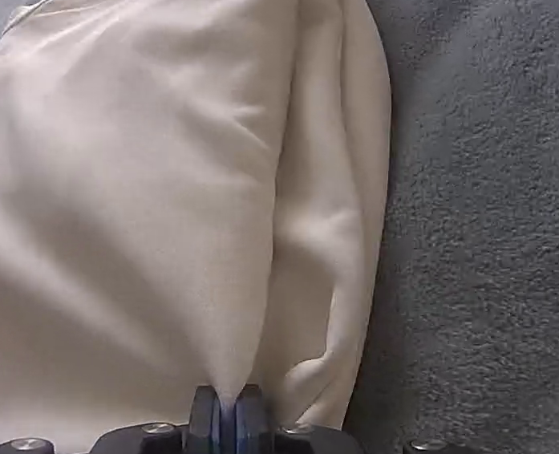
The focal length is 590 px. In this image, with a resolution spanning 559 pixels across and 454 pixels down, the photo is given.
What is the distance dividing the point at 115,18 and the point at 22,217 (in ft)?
0.339

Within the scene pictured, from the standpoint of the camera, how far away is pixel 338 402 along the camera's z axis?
13.7cm

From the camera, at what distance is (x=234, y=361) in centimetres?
13.5

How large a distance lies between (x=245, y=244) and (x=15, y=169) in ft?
0.409

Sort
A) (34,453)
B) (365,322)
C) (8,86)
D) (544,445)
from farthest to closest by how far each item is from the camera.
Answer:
(8,86)
(365,322)
(544,445)
(34,453)

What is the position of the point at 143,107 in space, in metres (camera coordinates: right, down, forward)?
(-0.046, -0.041, 0.196)

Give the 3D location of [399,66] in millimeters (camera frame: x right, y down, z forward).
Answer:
(43, -56, 201)

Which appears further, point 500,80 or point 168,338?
point 500,80

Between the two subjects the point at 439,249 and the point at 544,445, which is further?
the point at 439,249

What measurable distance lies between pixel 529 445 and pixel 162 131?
0.456 feet

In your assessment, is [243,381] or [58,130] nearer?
[243,381]

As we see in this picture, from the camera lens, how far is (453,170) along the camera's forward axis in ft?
0.556

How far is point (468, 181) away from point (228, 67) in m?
0.083

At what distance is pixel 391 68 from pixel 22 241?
0.145m

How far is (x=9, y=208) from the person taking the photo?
21.1 cm

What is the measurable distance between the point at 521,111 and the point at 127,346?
133 millimetres

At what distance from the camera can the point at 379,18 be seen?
219mm

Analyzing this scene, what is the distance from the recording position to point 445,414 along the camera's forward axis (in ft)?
0.444

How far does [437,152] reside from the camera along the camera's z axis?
6.92 inches

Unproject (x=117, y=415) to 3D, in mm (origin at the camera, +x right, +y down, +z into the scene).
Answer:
(-44, 51, 152)

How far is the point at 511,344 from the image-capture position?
0.444 ft

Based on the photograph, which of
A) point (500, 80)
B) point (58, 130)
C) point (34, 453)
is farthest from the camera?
point (58, 130)

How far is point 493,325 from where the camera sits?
0.141 meters
